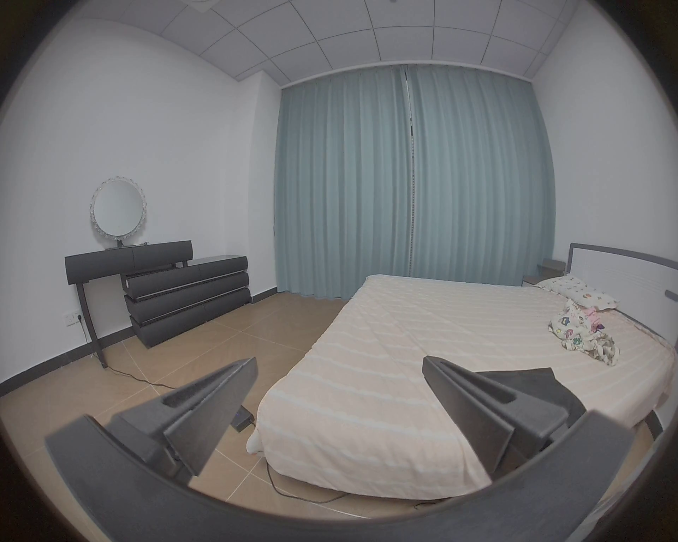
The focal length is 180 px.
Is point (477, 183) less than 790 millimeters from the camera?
no

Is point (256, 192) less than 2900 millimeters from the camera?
yes

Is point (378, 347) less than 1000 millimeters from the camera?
yes

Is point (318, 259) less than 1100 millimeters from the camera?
no

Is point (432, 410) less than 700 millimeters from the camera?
yes

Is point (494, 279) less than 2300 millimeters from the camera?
yes

